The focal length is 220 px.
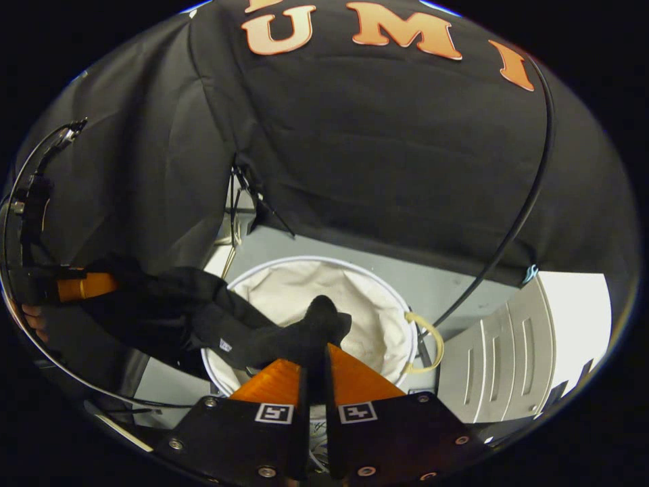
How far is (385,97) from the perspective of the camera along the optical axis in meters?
0.57

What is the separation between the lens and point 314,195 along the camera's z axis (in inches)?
43.32

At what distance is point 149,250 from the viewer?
88.4cm

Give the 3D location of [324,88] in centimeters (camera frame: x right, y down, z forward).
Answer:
(1.1, -65.7, 61.5)

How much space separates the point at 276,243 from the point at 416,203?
0.84 meters

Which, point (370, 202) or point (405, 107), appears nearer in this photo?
point (405, 107)

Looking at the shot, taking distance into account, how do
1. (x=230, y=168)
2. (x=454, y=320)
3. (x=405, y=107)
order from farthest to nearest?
1. (x=230, y=168)
2. (x=454, y=320)
3. (x=405, y=107)

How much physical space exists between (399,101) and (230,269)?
4.035ft

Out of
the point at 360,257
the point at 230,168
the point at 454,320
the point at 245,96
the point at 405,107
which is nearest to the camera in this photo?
the point at 405,107

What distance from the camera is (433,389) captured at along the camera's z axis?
24.16 inches

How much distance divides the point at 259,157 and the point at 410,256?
1017mm

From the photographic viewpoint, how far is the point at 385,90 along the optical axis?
0.55 m

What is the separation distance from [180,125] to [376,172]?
0.93 meters

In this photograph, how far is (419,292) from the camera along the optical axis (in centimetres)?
103.4

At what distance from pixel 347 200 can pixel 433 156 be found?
489 millimetres

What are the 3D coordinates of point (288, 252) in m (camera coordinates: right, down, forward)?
(-0.210, 0.060, 1.246)

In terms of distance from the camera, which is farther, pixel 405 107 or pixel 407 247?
pixel 407 247

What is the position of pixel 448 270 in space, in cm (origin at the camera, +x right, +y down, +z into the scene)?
(73.8, 17.8, 112.3)

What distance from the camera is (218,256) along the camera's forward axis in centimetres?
118.8

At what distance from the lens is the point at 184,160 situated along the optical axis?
2.641ft

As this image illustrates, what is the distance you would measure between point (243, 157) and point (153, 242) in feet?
2.32

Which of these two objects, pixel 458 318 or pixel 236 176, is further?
pixel 236 176

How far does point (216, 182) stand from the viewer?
99.9 cm
